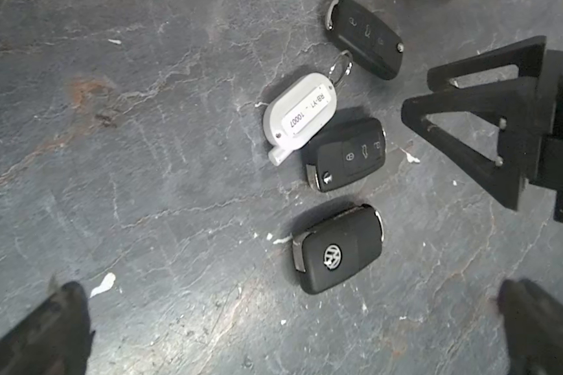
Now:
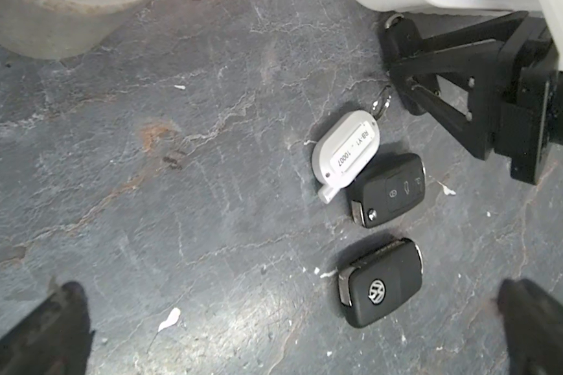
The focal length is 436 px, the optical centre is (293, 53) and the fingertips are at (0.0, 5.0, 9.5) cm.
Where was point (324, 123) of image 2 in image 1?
[277, 85]
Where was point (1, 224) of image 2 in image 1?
out of view
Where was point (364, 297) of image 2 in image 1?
[318, 263]
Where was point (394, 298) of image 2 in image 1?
[352, 264]
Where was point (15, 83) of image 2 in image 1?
out of view
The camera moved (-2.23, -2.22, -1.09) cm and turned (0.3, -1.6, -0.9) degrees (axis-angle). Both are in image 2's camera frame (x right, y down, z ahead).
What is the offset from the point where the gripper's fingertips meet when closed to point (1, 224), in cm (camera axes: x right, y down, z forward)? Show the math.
In image 1: out of view, so can't triangulate
Depth ≈ 17.7 cm
Right of the camera ≈ -11.9 cm
Down from the camera ≈ 6.5 cm
From the fingertips = (right, down, depth) - fingertips = (-11.9, 6.5, 17.7) - (0.0, 5.0, 9.5) = (-11.9, 1.5, 8.2) cm
Between the fingers? no
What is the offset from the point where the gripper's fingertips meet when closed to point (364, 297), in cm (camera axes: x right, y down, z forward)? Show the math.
In image 1: (318, 263)
Lens distortion: small
With the camera's turn undone = (318, 263) rotated by (-0.3, 1.6, 0.9) degrees = (327, 267)
Shift in x = 327 - 364 = -37 px
Pixels from centre = 327 - 293 = 34 px
Depth = (focal length × move right - pixels from centre × move ahead) / shift = (436 × (-2.23) - 34 × (-1.09)) / (-37) = (-972.28 - (-37.06)) / (-37) = -935.22 / (-37) = 25.3 cm
Right of the camera ≈ 4.1 cm
Down from the camera ≈ 13.3 cm
From the fingertips = (right, down, depth) - fingertips = (4.1, 13.3, 25.3) - (0.0, 5.0, 9.5) = (4.1, 8.3, 15.8) cm
Between the fingers? no
